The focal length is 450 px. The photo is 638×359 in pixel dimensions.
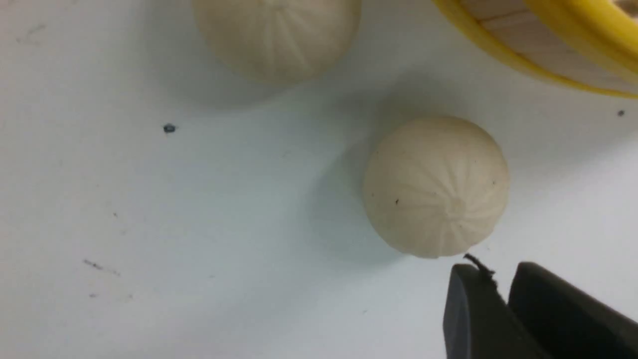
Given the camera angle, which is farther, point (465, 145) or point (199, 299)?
point (199, 299)

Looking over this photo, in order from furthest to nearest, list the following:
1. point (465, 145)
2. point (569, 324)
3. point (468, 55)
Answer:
1. point (468, 55)
2. point (465, 145)
3. point (569, 324)

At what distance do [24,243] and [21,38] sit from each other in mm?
74

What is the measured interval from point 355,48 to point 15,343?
176mm

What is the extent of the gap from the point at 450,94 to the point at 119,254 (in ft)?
0.464

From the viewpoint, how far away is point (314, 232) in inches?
7.11

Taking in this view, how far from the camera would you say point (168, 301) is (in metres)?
0.182

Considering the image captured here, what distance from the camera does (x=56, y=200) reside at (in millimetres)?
167

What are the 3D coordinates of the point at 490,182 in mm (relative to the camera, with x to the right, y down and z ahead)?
(55, -1, 148)

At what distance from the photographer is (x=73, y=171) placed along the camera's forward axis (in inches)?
6.52

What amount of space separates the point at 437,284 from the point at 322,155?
7.5 centimetres

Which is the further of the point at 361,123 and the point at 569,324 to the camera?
the point at 361,123

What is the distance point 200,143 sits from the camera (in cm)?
16.8

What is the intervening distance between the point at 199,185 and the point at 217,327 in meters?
0.061

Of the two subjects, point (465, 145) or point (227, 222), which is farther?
point (227, 222)

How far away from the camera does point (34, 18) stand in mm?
152

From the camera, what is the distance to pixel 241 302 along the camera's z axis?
18.5 centimetres

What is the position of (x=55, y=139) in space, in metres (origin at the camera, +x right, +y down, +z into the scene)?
(-0.095, -0.016, 0.162)

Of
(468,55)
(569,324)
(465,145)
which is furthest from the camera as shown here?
(468,55)

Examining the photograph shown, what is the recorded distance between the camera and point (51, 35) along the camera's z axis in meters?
0.154

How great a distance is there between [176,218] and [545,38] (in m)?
0.139

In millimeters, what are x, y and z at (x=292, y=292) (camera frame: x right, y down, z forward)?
(-12, 45, 186)

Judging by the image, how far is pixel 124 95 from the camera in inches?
6.33
